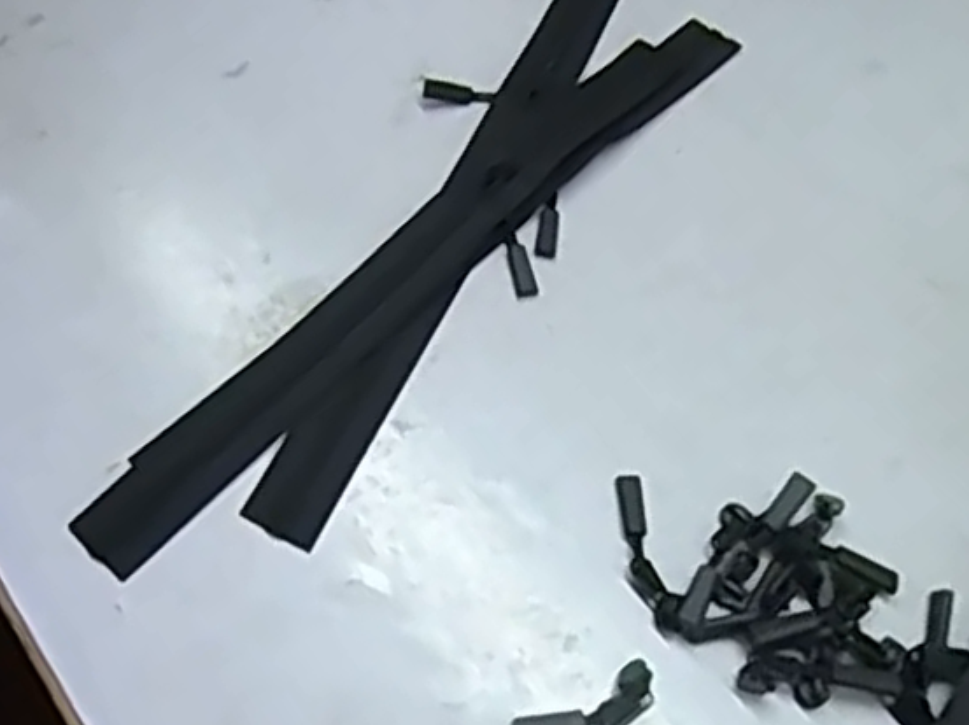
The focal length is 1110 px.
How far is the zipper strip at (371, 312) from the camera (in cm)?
48.2
